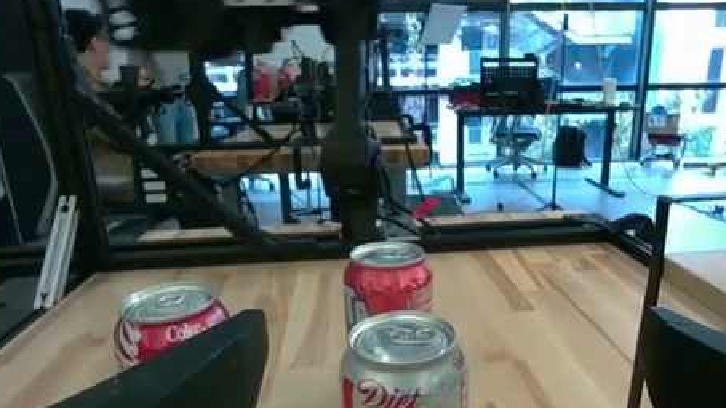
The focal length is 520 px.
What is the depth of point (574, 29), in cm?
374.9
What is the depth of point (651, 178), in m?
3.708
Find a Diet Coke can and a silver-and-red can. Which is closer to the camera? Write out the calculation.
Diet Coke can: at (403, 362), depth ≈ 23.5 cm
Silver-and-red can: at (389, 277), depth ≈ 35.5 cm
Comparison: 23.5 < 35.5
Closer: Diet Coke can
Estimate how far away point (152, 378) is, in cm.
7.4
